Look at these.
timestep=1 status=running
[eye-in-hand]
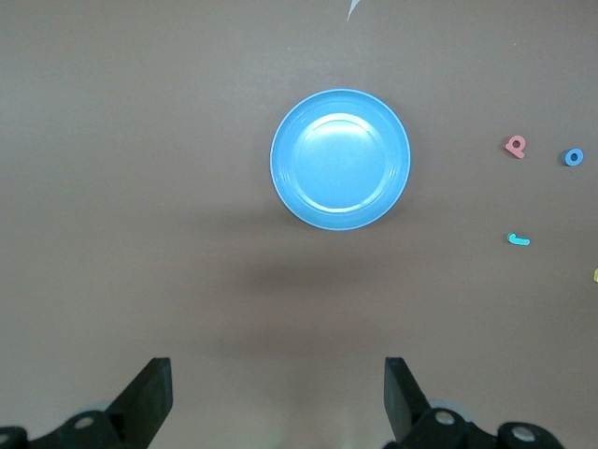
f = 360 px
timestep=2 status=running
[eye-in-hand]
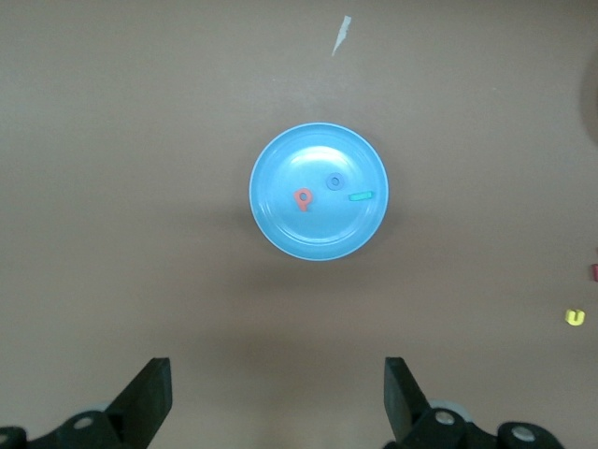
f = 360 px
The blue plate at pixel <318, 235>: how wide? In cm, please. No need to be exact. About 20 centimetres.
